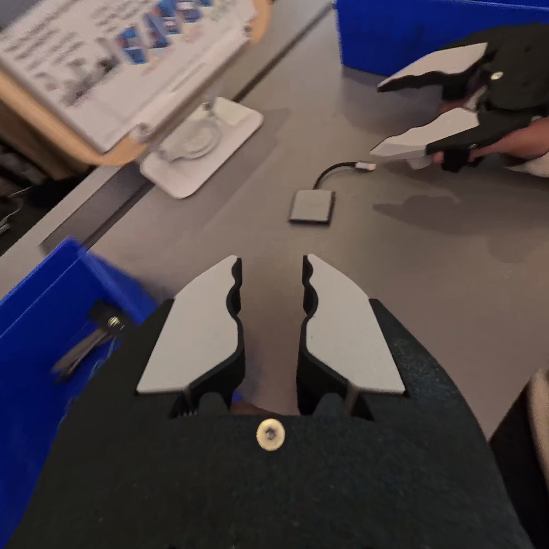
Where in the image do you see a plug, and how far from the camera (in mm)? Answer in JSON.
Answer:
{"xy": [366, 166], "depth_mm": 328}

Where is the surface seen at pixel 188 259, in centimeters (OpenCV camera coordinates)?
(-13.3, -2.4, 35.7)

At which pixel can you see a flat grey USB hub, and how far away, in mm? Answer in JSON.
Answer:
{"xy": [312, 206], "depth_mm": 324}

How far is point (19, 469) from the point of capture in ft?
0.772

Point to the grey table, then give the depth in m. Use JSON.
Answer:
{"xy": [416, 282], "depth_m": 0.265}

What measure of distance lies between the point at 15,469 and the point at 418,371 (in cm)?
38.8

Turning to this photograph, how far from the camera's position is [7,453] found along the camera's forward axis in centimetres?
24.1

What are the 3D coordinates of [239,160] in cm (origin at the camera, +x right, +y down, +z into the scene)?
(-6.2, -20.2, 40.8)

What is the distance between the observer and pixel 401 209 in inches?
11.88

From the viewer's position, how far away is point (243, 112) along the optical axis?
0.446m

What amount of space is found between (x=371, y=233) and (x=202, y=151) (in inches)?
13.43

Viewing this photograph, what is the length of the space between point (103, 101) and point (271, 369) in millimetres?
362

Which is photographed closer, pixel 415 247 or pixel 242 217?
pixel 415 247

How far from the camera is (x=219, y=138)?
43.7 cm

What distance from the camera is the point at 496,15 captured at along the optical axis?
0.834 ft

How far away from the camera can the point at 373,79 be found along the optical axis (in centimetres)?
39.9

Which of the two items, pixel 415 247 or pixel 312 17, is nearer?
pixel 415 247

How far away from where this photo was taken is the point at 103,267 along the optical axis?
0.291 metres

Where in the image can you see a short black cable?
(342, 165)

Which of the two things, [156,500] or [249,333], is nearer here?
[156,500]

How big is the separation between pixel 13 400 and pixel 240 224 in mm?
364
